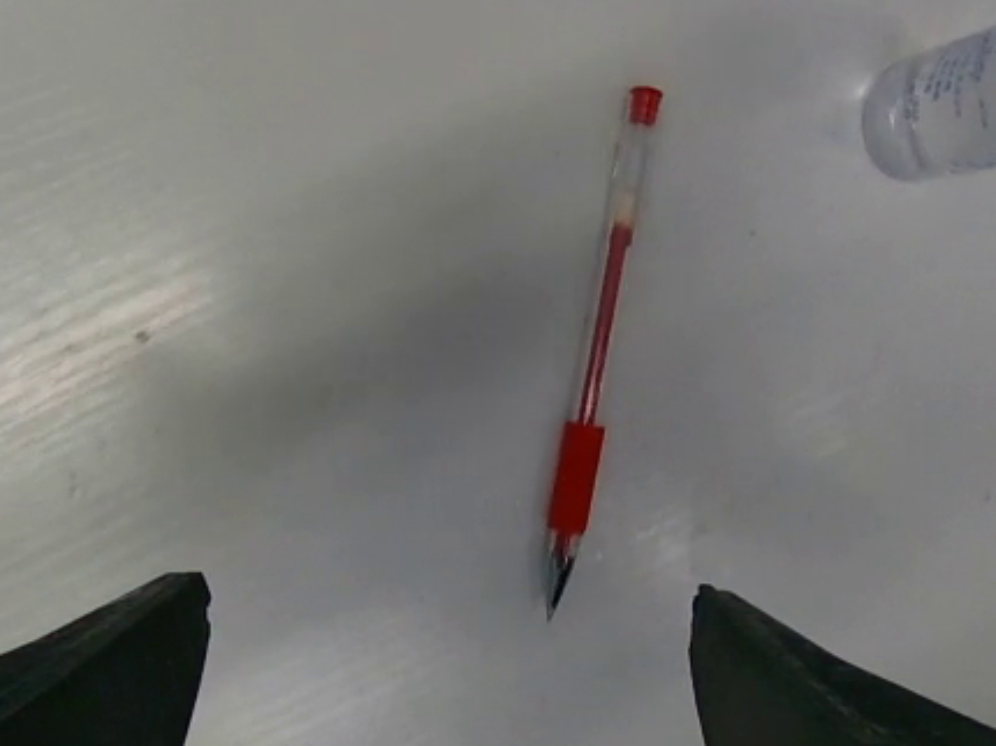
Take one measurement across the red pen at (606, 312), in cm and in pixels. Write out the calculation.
Physical size ~ 13.7 cm
Endpoints: (549, 617), (649, 89)
Size in the image = sqrt((649 - 549)**2 + (617 - 89)**2) = 537 px
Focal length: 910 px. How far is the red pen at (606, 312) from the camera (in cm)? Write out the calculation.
Depth = focal length * physical size / size in the image = 910 * 13.7 / 537 = 23.2 cm
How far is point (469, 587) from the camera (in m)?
0.246
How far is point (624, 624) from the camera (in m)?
0.258
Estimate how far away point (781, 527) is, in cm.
26.2
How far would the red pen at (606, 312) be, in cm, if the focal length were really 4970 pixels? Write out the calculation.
Depth = focal length * physical size / size in the image = 4970 * 13.7 / 537 = 126.8 cm
